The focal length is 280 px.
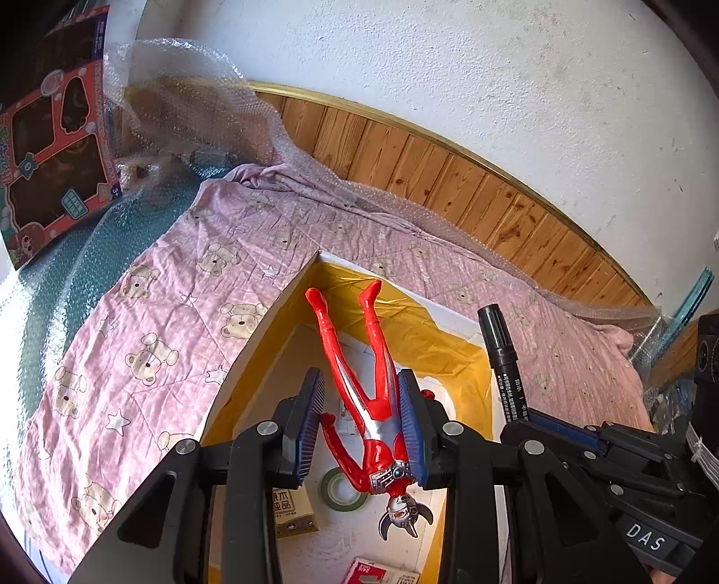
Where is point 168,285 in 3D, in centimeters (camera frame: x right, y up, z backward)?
(-26.2, 2.5, -31.4)

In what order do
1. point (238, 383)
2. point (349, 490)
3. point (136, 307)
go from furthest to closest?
point (136, 307) → point (349, 490) → point (238, 383)

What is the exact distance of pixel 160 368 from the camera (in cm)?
24.1

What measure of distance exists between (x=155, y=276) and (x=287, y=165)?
361 millimetres

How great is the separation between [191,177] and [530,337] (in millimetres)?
820

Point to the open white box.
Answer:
(279, 324)

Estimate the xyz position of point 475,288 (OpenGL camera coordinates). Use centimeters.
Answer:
(25.1, 3.5, -56.2)

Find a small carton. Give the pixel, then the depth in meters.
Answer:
(292,512), 0.180 meters

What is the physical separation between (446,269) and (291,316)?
391 millimetres

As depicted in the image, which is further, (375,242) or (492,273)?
(492,273)

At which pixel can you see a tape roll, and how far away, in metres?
[341, 487], 0.230 metres

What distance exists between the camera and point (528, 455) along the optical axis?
0.200 feet

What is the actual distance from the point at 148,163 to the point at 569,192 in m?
0.966

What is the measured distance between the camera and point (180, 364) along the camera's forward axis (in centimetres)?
25.6

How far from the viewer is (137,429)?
0.189 m

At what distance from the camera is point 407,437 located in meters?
0.090

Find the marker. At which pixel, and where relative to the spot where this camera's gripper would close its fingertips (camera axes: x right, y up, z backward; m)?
[499, 354], offset (0.073, 0.009, 0.001)

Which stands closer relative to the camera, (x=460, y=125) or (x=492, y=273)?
(x=460, y=125)

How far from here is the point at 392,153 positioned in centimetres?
52.1

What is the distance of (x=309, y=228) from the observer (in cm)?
50.7

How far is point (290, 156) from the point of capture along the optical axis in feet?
1.618
